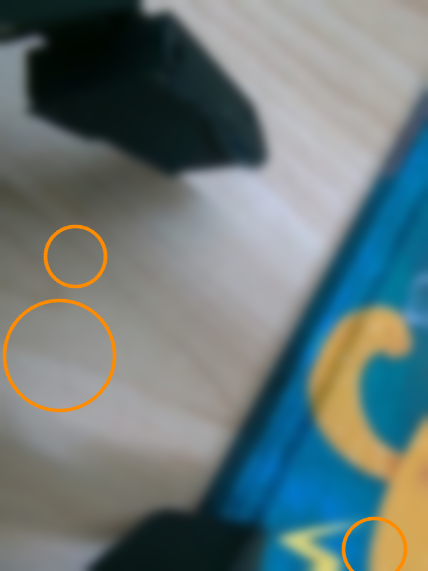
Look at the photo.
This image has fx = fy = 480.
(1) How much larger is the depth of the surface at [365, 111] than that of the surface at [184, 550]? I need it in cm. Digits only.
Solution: 4.6
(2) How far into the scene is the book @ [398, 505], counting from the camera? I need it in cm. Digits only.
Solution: 10.4
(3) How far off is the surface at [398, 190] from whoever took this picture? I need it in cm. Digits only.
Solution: 12.0
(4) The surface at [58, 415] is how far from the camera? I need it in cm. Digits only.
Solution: 9.0
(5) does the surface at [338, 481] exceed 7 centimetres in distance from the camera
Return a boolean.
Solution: true
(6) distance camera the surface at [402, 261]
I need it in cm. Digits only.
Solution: 10.8
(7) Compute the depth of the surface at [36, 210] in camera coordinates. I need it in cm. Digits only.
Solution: 9.1
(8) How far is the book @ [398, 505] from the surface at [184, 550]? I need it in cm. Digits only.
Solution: 5.4
